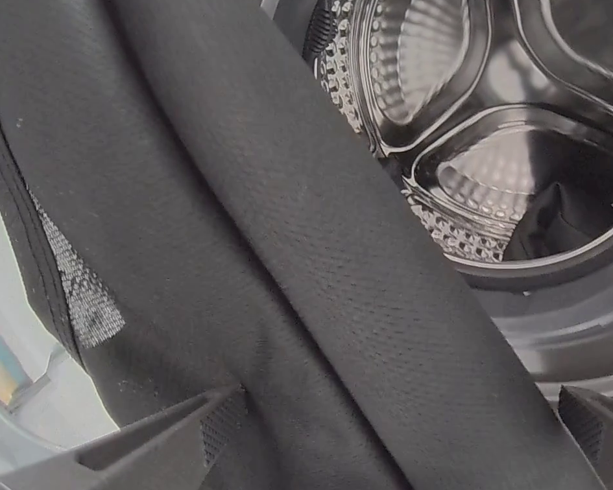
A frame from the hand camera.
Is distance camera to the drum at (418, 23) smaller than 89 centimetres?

Yes

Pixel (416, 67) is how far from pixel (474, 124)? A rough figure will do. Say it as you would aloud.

Twelve centimetres

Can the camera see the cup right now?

No

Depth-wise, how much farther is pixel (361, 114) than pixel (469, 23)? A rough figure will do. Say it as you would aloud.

Nineteen centimetres

